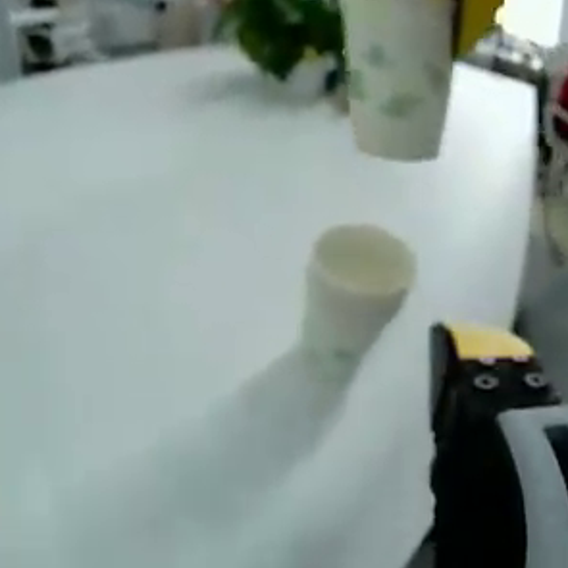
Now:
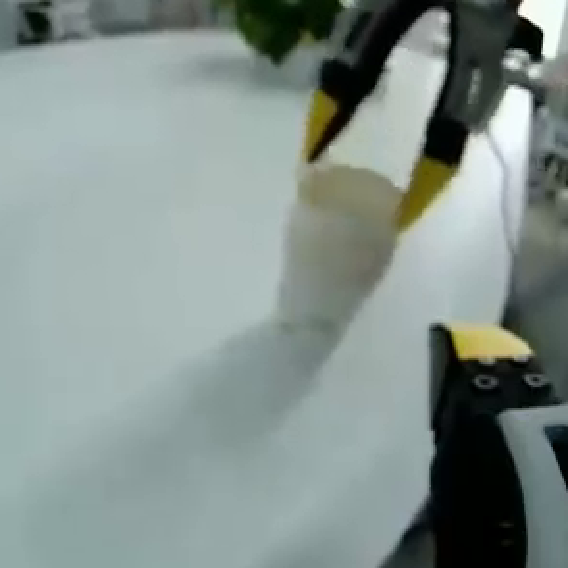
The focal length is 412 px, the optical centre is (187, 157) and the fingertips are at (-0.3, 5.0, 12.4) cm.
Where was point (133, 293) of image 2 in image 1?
[157, 329]
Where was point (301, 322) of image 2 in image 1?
[322, 353]
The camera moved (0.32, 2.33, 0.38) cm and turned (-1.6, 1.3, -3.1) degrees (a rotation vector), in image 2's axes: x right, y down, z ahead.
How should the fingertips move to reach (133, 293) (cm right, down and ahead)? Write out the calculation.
Match in image 1: (157, 329)
Lens distortion: too large to triangulate
Depth by eye ≈ 32.3 cm
Right of the camera ≈ -4.4 cm
Down from the camera ≈ 11.1 cm
Offset = (right, down, depth) − fingertips = (-4.4, 11.1, 32.3) − (-0.3, 5.0, 12.4) = (-4.1, 6.1, 19.9) cm
Would closing now pinch that exact spot? no
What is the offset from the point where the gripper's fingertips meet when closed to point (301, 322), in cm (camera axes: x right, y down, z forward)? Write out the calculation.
Match in image 1: (322, 353)
Lens distortion: too large to triangulate
Depth by eye ≈ 26.8 cm
Right of the camera ≈ 8.1 cm
Down from the camera ≈ 11.7 cm
Offset = (right, down, depth) − fingertips = (8.1, 11.7, 26.8) − (-0.3, 5.0, 12.4) = (8.4, 6.7, 14.4) cm
Would closing now pinch that exact spot? no
